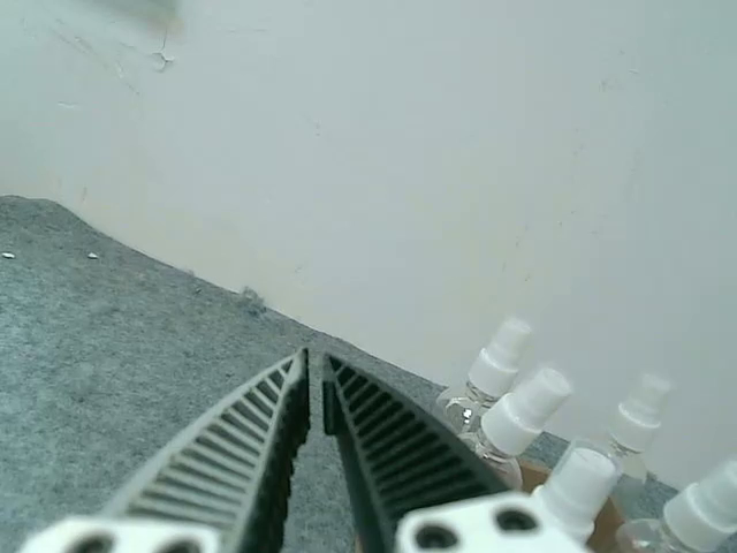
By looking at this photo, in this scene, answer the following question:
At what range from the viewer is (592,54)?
1.277 feet

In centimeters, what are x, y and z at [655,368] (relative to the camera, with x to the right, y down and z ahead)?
(26.2, 8.3, 46.4)

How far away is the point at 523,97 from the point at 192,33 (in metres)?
0.282

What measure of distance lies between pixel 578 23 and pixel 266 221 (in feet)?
0.991

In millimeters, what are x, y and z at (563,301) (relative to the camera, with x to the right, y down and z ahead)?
(180, 24, 461)

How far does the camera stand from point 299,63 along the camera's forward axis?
43.7 centimetres

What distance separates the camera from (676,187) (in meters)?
0.409

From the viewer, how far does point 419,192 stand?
455 millimetres

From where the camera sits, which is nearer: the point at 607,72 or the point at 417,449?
the point at 417,449

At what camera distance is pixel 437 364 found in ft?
1.661

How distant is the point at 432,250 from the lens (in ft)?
1.549

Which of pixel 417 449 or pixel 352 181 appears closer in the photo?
pixel 417 449

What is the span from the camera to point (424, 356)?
0.506 meters

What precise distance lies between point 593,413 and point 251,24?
1.510 feet

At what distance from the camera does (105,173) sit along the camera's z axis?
49.6cm

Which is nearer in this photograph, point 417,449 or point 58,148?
point 417,449

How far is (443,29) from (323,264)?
22.5 cm

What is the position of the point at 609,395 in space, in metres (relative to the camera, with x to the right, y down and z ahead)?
(0.230, 0.112, 0.483)

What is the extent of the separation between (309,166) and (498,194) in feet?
0.548

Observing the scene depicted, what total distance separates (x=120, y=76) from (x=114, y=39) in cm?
3.1

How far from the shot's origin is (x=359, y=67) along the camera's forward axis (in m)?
0.427
